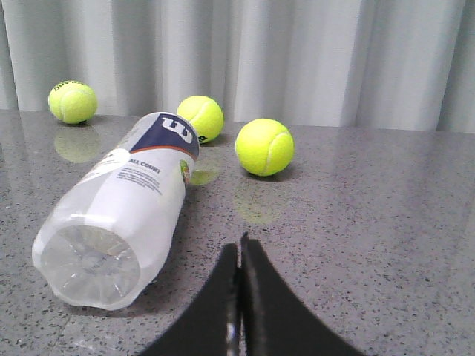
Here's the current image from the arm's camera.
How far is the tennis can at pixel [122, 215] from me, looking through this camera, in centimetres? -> It's roughly 20.4 cm from the lens.
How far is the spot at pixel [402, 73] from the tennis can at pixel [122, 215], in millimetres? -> Straight line: 592 mm.
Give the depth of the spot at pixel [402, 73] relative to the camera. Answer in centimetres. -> It's roughly 63.8 cm from the lens.
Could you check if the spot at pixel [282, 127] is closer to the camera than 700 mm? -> yes
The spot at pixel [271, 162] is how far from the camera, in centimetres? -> The camera is 39.9 cm from the spot at pixel [271, 162].
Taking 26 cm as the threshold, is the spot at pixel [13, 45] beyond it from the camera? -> yes
